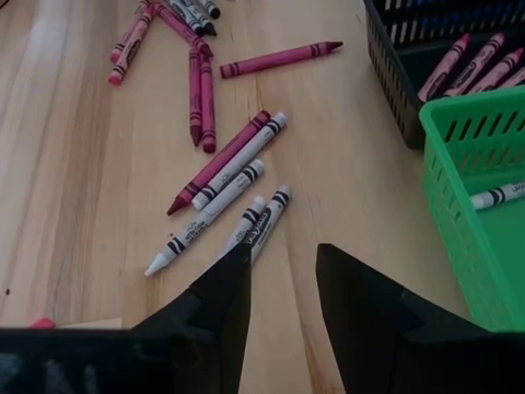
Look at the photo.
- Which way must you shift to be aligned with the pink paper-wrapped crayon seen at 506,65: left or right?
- I'm going with right.
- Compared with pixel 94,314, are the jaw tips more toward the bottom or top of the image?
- The jaw tips are nearer the top of the image than pixel 94,314.
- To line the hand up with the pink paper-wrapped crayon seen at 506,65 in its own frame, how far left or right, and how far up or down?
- Go 5.9 inches to the right and 2.4 inches up.
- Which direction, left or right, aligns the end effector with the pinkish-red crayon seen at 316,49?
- Should be right.
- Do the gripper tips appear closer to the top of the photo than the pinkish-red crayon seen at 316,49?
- No.
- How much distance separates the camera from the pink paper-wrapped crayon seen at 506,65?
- Depth: 8.8 inches.
